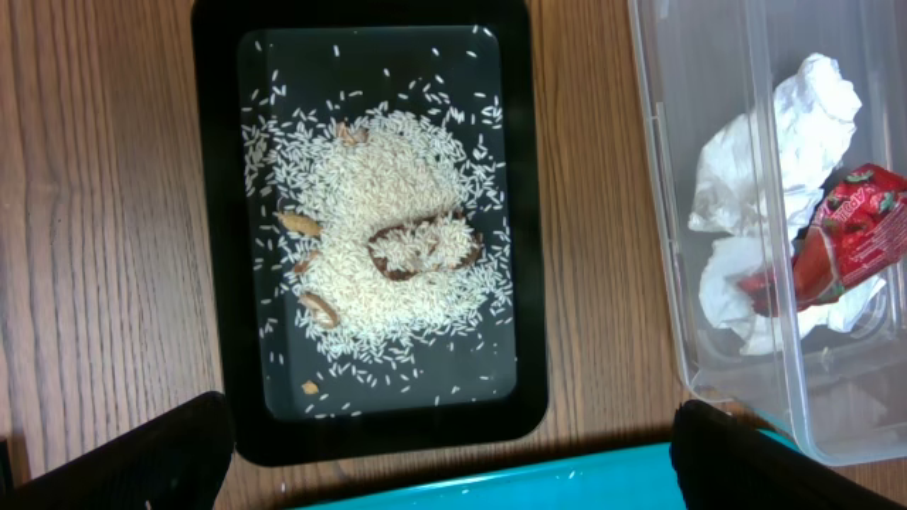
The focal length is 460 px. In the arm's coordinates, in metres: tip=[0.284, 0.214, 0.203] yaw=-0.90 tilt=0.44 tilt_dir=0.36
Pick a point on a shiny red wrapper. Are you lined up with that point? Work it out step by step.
Shiny red wrapper: at (855, 245)
Spot straight below the gripper: (408, 297)
Gap right in the image ≈ 0.293 m
Gap up in the image ≈ 0.037 m
Image right, in the arm's axes = (cos(yaw), sin(yaw)) = (cos(-0.90), sin(-0.90)) = (0.622, -0.783)
Image up, in the arm's axes = (-sin(yaw), cos(yaw)) = (0.783, 0.622)
Move = gap right * image right + gap up * image up = 0.293 * (0.622, -0.783) + 0.037 * (0.783, 0.622) = (0.211, -0.206) m
New position = tip + move = (0.284, 0.214) + (0.211, -0.206) = (0.495, 0.008) m
Distance to move = sqrt(0.211^2 + (-0.206)^2) = 0.295 m
Lined up (within 0.02 m)? 0.295 >= 0.02, so no
